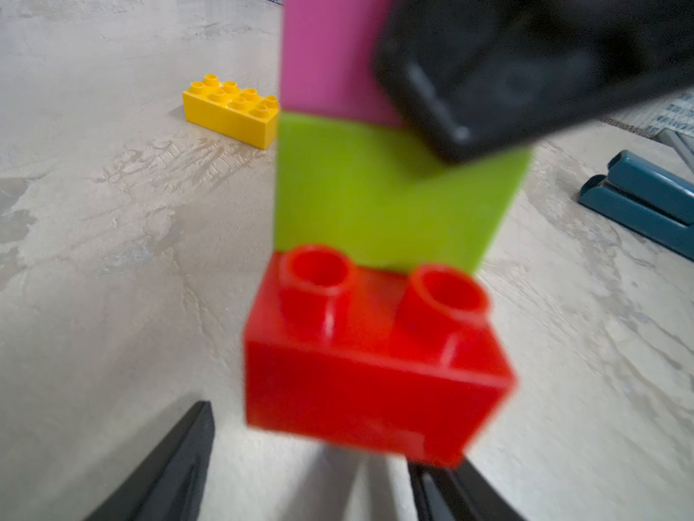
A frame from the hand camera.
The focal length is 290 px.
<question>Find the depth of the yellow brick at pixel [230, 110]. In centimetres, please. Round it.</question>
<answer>19 cm</answer>
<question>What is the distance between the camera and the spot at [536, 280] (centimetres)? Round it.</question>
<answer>18 cm</answer>
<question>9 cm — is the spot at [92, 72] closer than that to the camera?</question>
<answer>no</answer>
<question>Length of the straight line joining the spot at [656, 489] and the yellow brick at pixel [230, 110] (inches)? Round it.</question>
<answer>10 in</answer>
